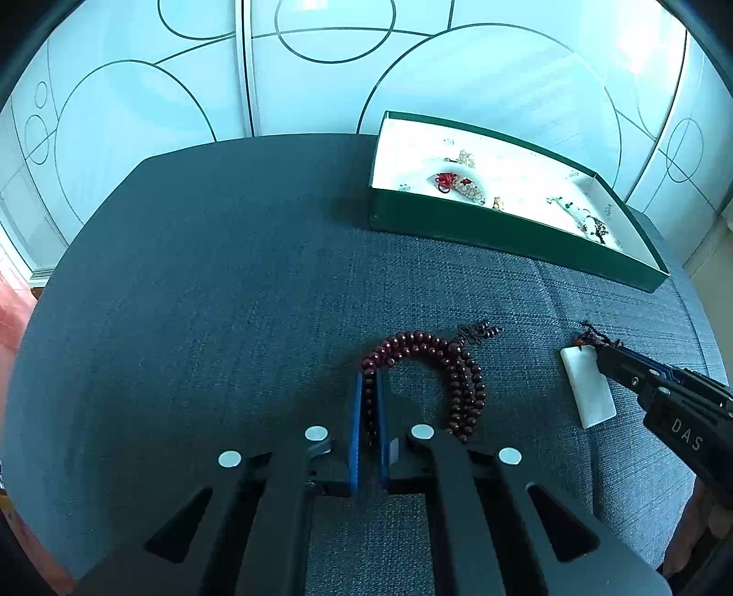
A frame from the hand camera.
What is the Euclidean distance between the pendant located at x=589, y=390 and point x=279, y=454 (centimetres)? Return JSON.
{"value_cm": 17.0}
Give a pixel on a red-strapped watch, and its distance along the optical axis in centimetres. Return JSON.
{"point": null, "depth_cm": null}
Is distance camera to point x=298, y=355 smaller than 30 centimetres? Return JSON.
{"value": true}
